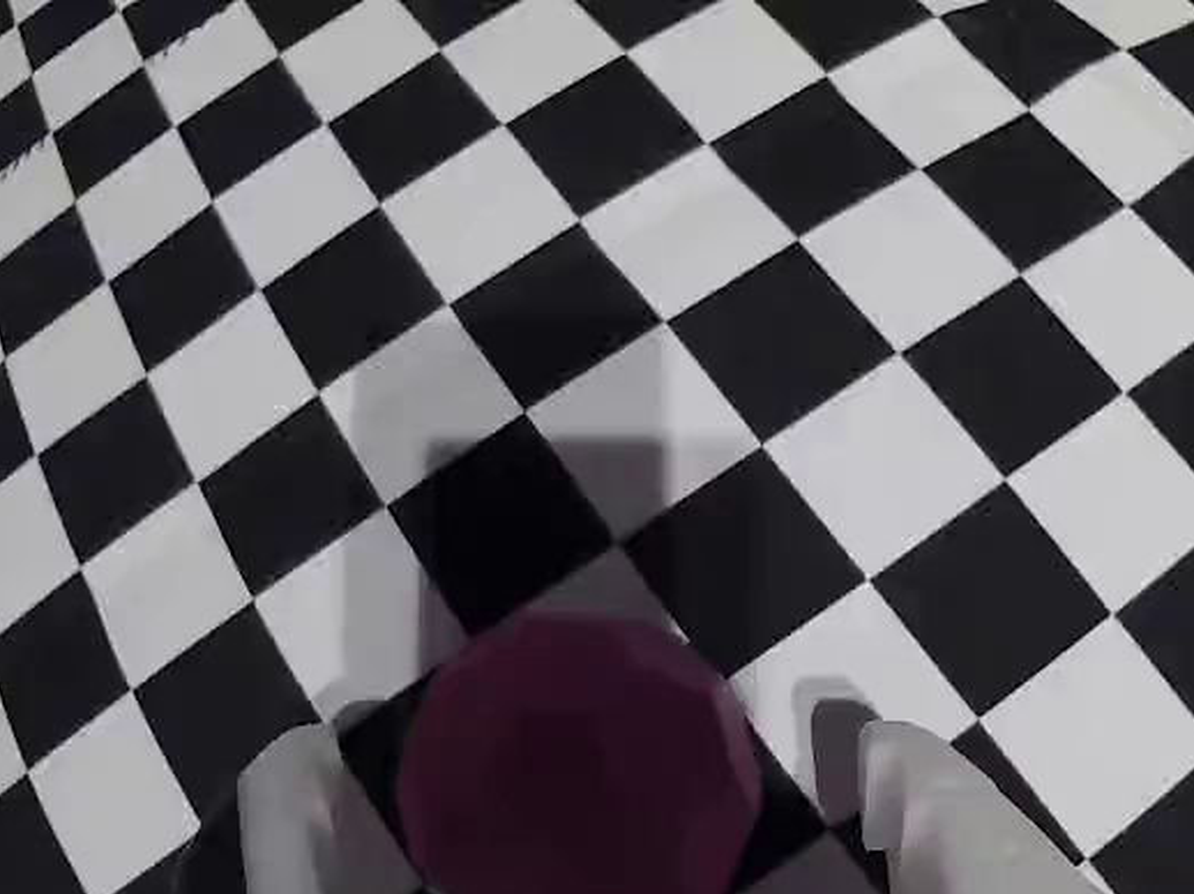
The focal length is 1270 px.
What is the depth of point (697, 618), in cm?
14.2
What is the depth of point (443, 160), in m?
0.16
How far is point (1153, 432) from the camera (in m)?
0.15
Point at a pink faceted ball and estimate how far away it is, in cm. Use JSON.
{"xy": [577, 789], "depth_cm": 10.7}
